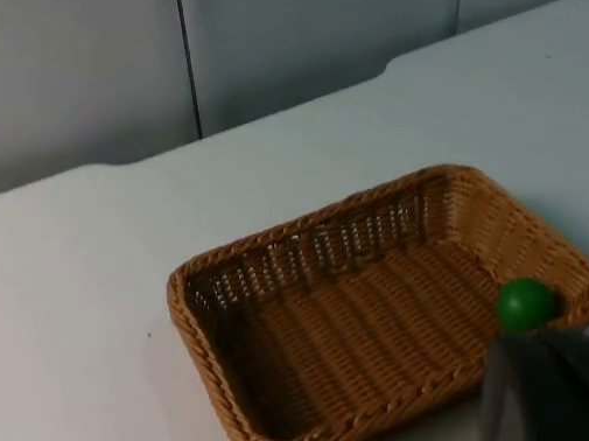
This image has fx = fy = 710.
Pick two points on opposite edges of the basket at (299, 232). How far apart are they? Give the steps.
True size: about 28.8 cm
Opposite edges: (200, 379), (564, 238)
Apparent size = sqrt((564 - 200)^2 + (379 - 238)^2) = 390 px
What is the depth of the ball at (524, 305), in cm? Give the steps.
True size: about 4.7 cm
Opposite edges: (496, 305), (562, 305)
Apparent size = 562 - 496 = 66 px
Depth = focal length * true size / apparent size = 710 * 4.7 / 66 = 50.6 cm
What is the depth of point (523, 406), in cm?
9.8
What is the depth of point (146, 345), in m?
0.587
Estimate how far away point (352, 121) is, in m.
0.834
